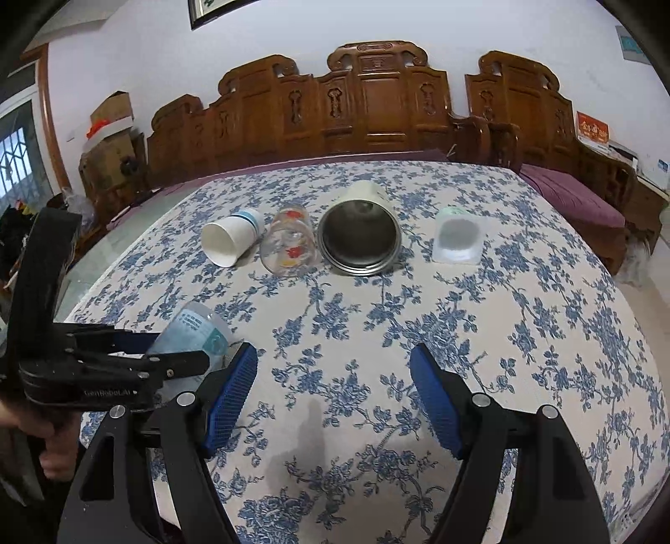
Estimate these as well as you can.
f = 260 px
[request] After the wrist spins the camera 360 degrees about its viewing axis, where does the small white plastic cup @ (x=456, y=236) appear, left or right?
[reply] Right.
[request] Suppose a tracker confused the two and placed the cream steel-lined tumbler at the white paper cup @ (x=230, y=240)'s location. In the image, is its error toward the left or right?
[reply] Left.
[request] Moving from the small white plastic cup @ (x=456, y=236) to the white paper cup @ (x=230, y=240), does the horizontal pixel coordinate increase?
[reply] No.
